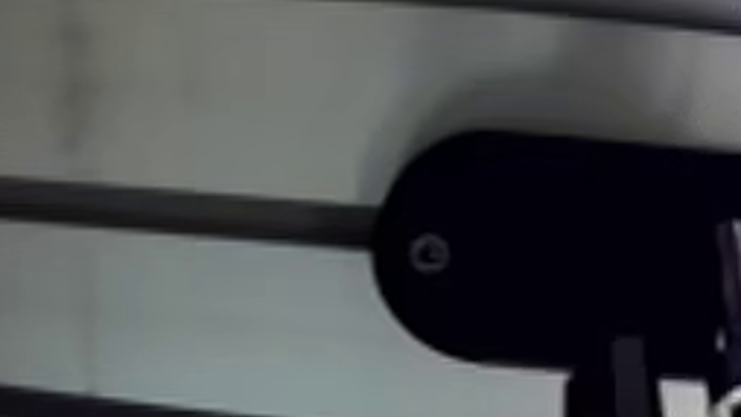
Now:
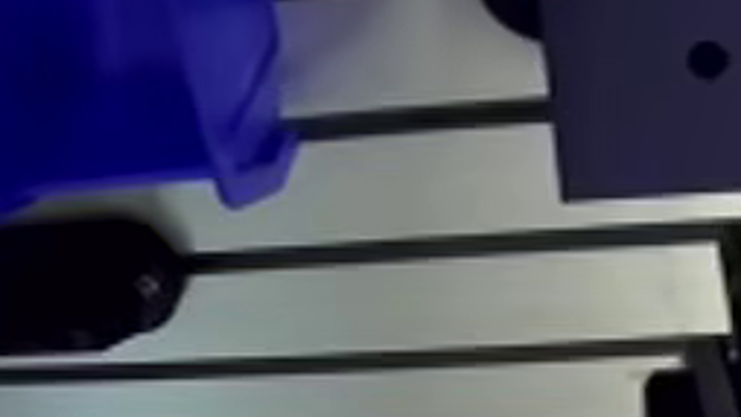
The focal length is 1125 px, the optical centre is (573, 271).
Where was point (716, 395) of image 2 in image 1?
on the gripper
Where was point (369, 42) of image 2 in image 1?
out of view
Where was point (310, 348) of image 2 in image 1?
out of view
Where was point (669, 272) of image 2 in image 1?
out of view
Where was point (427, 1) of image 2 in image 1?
out of view
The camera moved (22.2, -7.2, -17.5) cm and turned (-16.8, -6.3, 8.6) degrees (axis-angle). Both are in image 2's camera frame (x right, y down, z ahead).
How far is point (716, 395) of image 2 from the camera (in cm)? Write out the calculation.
Same point in image 1: it moves with the camera, so can't triangulate
Estimated depth ≈ 15.4 cm
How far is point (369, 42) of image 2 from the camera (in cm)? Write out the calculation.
Same point in image 1: out of view, so can't triangulate
Estimated depth ≈ 32.9 cm
